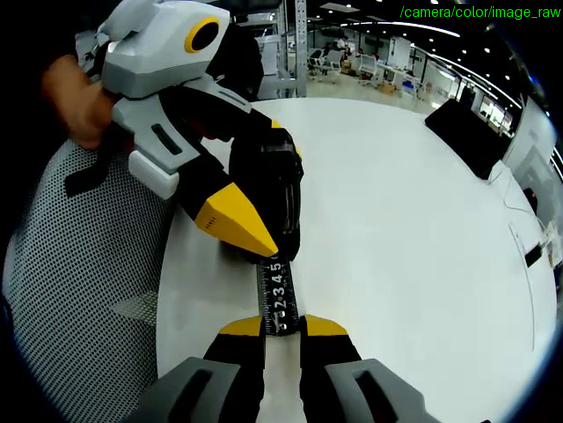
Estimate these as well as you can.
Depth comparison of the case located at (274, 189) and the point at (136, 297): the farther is the point at (136, 297).
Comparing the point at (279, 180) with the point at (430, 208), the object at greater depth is the point at (430, 208).
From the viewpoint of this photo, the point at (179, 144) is 88mm away.
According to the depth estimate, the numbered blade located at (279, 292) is 119mm from the camera.
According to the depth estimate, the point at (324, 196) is 194mm from the camera.
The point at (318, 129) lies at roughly 280mm from the camera.
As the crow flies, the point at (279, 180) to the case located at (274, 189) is 6mm.
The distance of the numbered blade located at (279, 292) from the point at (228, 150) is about 232mm.
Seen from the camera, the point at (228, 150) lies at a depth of 265mm.
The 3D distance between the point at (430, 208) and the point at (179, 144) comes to 267mm.
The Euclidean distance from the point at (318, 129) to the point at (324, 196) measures 155mm.
